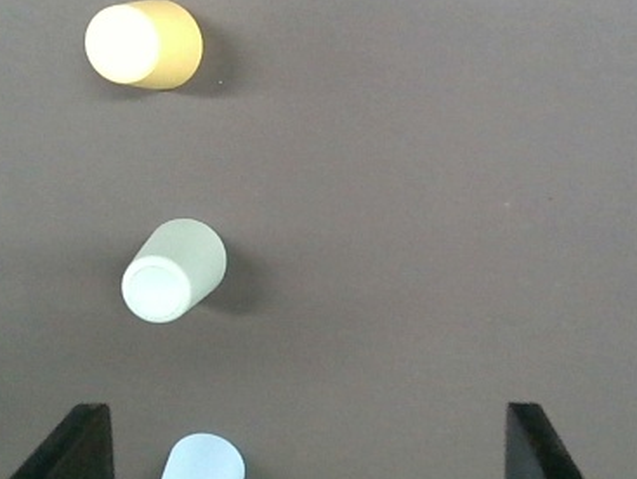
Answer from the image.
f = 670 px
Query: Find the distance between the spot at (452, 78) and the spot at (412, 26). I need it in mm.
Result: About 55 millimeters
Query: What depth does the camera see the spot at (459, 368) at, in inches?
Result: About 24.8 inches
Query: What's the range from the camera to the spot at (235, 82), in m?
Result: About 0.572 meters
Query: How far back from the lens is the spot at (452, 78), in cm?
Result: About 55.5 centimeters
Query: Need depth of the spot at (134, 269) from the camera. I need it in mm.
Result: About 533 millimeters
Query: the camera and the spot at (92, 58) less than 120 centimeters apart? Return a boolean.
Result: True
